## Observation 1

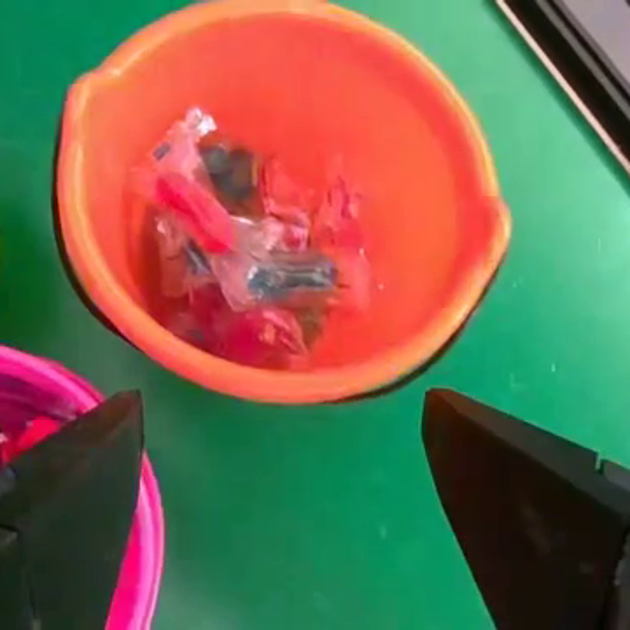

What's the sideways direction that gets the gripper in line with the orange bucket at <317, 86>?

right

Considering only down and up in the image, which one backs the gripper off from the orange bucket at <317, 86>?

down

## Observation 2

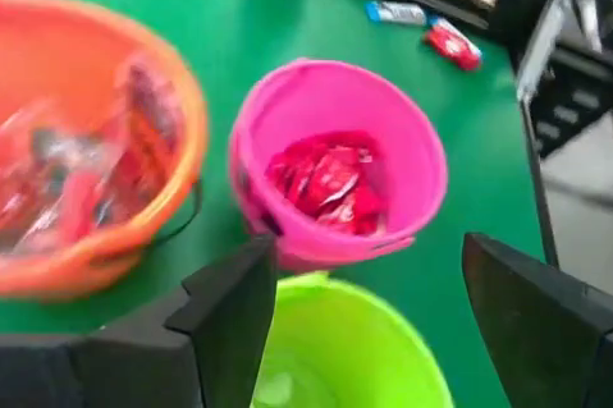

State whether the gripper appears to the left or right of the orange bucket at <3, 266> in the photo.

right

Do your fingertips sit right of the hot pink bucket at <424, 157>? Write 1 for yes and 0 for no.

0

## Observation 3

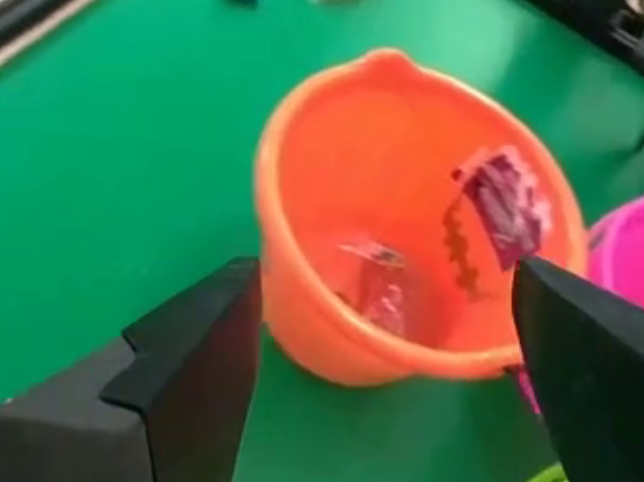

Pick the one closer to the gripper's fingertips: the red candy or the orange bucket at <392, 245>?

the red candy

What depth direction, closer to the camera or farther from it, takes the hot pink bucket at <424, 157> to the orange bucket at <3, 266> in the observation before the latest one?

closer

